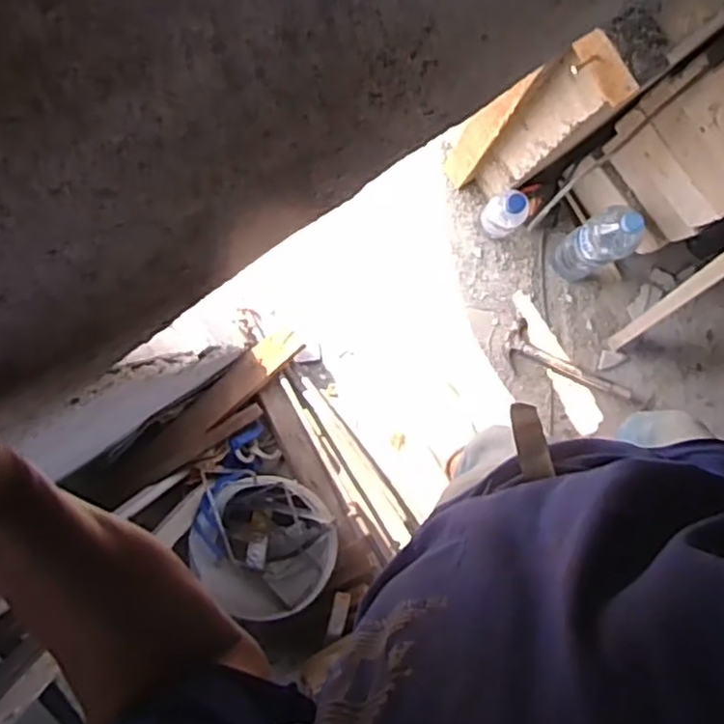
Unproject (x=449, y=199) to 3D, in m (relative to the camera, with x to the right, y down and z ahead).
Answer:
(0.170, -0.316, 1.328)

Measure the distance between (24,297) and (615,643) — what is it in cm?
25.9

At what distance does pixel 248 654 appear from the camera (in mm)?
444

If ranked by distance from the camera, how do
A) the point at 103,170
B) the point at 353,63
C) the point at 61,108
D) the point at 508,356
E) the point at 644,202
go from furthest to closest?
the point at 508,356
the point at 644,202
the point at 353,63
the point at 103,170
the point at 61,108

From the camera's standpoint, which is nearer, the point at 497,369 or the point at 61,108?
the point at 61,108

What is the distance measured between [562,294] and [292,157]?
43.72 inches

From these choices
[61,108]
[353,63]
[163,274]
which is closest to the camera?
[61,108]

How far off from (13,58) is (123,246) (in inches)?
5.91

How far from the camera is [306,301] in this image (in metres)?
1.37

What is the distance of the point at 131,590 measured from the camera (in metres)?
0.40

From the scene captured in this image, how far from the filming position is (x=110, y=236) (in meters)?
0.27

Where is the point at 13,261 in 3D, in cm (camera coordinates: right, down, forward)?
(-11.5, -3.3, 22.8)

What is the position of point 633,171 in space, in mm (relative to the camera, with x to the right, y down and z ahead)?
(446, -313, 1114)

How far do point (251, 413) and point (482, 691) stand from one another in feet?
3.35

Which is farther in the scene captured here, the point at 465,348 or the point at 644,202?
the point at 465,348

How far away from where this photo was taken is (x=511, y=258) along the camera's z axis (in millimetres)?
1349

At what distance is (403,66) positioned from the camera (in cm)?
30.7

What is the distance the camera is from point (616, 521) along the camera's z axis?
36.4cm

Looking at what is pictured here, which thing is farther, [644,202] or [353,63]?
[644,202]

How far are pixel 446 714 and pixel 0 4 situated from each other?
26.7 centimetres

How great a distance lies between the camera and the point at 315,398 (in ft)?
4.38

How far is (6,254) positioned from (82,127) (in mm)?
63

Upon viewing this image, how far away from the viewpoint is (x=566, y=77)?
74.9 cm
